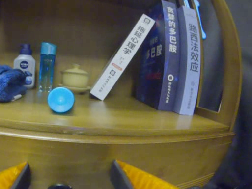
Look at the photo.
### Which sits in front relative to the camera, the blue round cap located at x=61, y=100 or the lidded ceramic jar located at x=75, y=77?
Closer: the blue round cap

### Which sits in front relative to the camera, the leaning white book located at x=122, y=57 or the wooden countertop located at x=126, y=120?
Closer: the wooden countertop

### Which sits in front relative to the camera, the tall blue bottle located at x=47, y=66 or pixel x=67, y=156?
Closer: pixel x=67, y=156

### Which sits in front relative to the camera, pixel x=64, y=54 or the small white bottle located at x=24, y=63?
Closer: the small white bottle located at x=24, y=63

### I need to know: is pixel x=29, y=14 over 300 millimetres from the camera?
Yes.

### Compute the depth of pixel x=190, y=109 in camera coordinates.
Around 11.8 inches.

